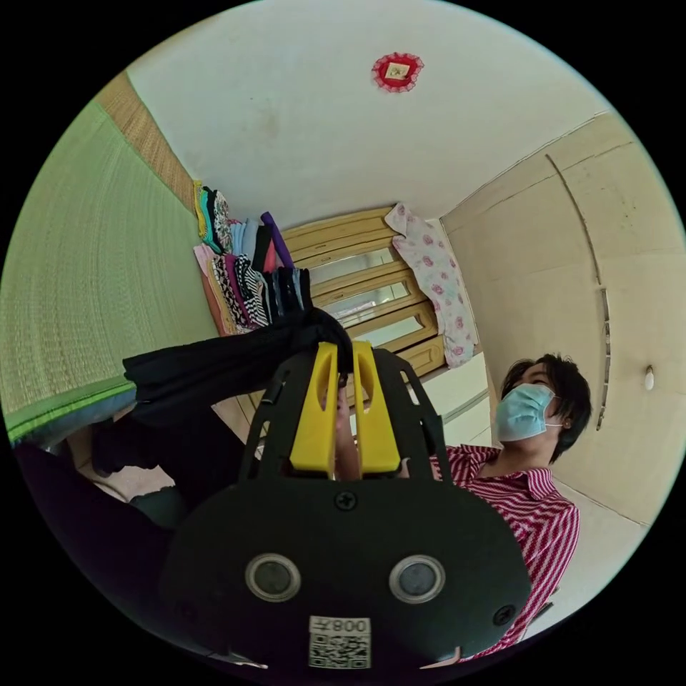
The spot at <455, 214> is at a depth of 7.5 ft.
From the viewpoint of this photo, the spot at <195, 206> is 2.4 ft away.
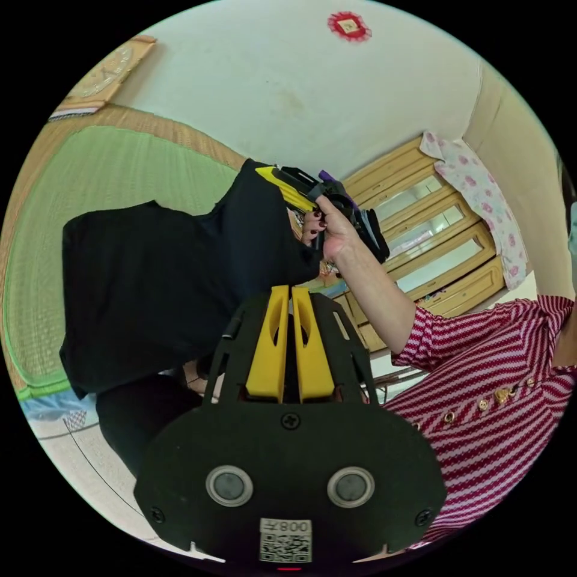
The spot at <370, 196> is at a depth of 5.0 ft.
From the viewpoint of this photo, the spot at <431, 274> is 4.4 ft away.
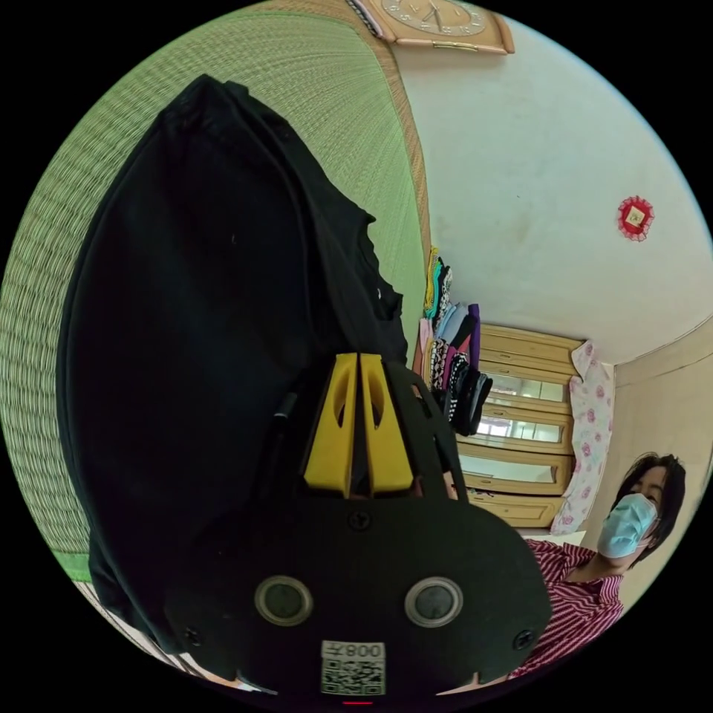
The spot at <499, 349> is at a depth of 5.5 ft.
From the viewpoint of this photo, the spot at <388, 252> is 1.3 ft away.
